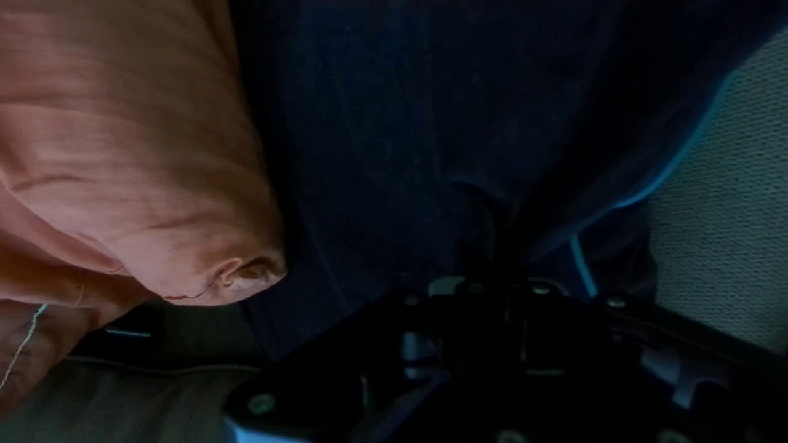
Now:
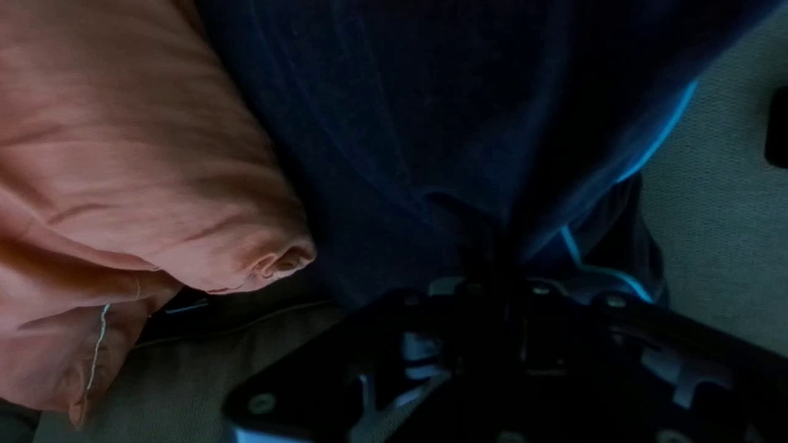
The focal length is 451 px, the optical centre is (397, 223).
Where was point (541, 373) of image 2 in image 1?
on the gripper
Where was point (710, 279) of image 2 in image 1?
out of view
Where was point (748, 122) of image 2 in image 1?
hidden
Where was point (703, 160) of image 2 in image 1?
hidden
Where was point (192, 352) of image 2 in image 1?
[113, 386]
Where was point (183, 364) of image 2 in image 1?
[97, 397]
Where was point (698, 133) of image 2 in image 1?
hidden
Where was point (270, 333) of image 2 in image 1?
[196, 391]
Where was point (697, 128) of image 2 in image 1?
hidden
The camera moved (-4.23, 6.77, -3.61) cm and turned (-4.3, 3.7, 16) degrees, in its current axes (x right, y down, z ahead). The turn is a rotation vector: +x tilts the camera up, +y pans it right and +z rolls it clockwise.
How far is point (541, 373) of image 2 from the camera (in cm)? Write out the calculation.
Match in image 1: it moves with the camera, so can't triangulate
Depth by eye: about 9.8 cm
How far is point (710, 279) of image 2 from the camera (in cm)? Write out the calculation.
Match in image 1: out of view, so can't triangulate
Depth by eye: about 37.1 cm
